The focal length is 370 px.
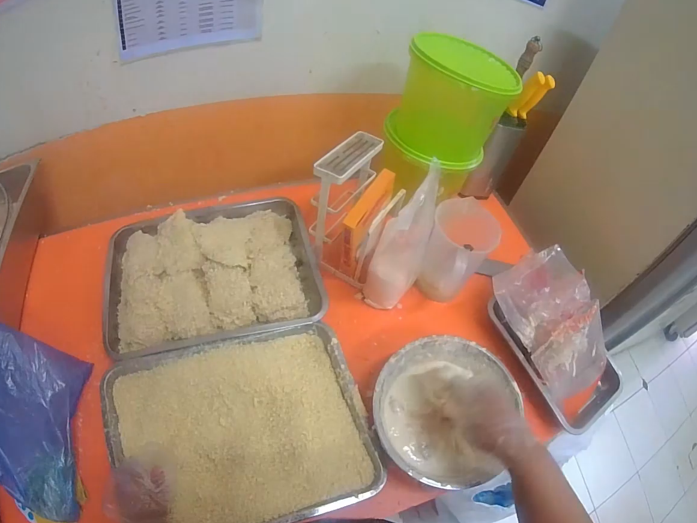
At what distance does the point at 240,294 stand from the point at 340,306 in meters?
0.174

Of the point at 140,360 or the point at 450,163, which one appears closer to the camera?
the point at 140,360

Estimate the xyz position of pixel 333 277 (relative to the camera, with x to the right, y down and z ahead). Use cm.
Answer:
(-2.7, 2.8, 65.7)

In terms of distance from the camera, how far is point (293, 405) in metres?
0.483

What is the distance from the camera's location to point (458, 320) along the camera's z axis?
0.667m

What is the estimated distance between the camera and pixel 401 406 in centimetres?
52.1

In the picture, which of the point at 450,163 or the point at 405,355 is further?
the point at 450,163

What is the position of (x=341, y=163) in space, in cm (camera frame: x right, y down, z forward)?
(-1.1, -15.1, 55.8)

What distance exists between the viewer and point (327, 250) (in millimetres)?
659

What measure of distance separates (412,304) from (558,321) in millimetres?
270

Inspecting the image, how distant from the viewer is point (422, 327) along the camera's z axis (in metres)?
0.654

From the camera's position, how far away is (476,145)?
2.131 feet

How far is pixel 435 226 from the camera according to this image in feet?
1.935

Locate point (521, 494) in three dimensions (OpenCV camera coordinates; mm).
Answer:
(199, 265, 328)

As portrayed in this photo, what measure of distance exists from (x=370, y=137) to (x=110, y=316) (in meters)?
0.538

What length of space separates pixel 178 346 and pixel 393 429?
340 millimetres

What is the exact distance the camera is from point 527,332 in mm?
549

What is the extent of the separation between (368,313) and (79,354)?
531mm

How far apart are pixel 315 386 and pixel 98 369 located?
376 mm

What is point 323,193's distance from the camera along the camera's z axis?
561mm
